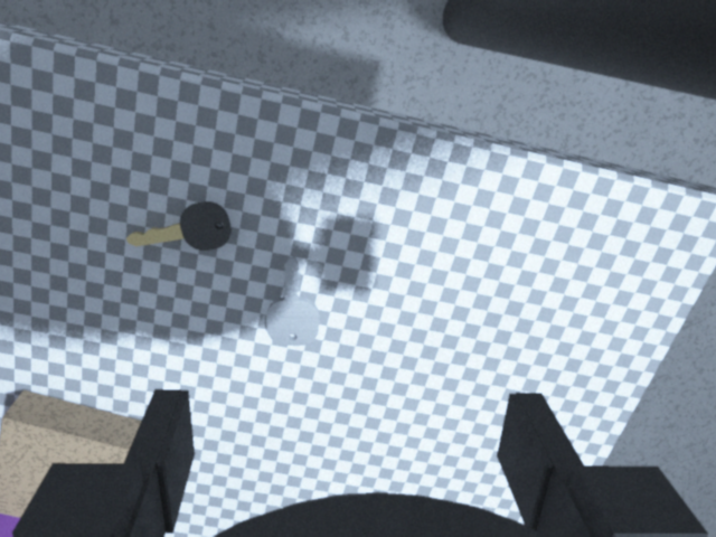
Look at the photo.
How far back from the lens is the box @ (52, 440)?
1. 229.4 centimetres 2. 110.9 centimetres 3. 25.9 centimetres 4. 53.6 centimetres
3.
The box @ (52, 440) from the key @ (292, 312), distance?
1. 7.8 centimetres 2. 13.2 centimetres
2.
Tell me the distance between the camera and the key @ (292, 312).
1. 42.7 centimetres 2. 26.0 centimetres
2.
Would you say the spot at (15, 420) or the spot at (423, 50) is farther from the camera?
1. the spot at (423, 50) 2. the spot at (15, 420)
1.
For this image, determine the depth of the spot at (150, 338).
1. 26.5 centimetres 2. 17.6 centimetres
1.
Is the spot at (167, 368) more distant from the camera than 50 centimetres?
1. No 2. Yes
1.
